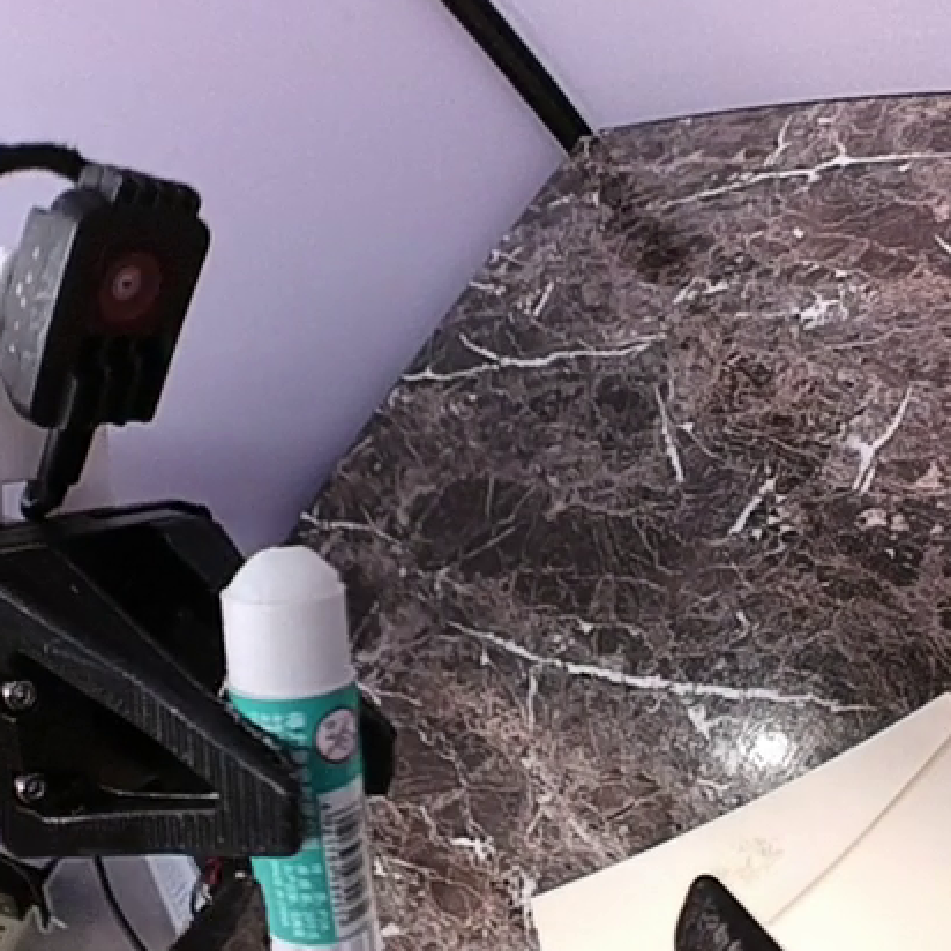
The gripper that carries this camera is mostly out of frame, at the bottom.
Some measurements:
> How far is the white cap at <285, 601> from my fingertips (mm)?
57
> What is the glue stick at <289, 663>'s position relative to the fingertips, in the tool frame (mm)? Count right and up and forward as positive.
[-29, 13, 39]
